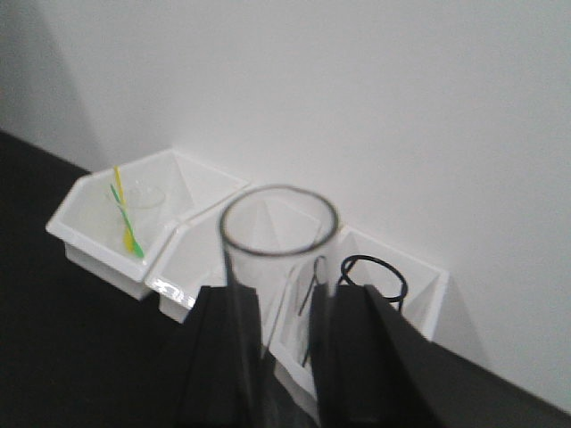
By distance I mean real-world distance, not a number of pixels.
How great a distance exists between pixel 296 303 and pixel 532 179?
20.43 inches

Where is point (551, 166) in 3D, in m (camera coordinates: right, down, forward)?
(0.309, -0.041, 0.517)

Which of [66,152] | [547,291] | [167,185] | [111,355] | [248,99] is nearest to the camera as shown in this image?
[111,355]

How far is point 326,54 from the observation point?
58.4cm

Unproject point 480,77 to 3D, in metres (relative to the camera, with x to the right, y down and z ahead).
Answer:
(0.227, -0.145, 0.518)

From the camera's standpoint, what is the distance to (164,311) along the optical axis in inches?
21.87

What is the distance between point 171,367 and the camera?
0.278 feet

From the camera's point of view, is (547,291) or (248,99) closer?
(547,291)

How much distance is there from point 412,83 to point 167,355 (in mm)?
527

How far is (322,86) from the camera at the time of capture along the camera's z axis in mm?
599

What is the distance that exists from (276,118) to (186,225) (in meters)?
0.210

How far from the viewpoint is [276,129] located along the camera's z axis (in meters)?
0.649

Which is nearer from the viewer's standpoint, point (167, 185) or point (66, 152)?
point (167, 185)

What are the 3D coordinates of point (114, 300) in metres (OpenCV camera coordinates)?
(-0.216, 0.126, 0.559)

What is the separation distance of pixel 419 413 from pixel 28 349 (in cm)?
51.1

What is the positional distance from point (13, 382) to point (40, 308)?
0.106 meters

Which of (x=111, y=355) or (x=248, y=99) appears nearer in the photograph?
(x=111, y=355)

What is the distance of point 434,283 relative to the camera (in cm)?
58.7

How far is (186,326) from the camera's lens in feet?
0.322

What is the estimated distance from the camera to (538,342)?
1.922 feet

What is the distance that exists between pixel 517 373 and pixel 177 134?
614mm

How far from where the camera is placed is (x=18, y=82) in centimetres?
84.3

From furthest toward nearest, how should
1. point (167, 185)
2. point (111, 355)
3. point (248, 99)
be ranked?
1. point (167, 185)
2. point (248, 99)
3. point (111, 355)
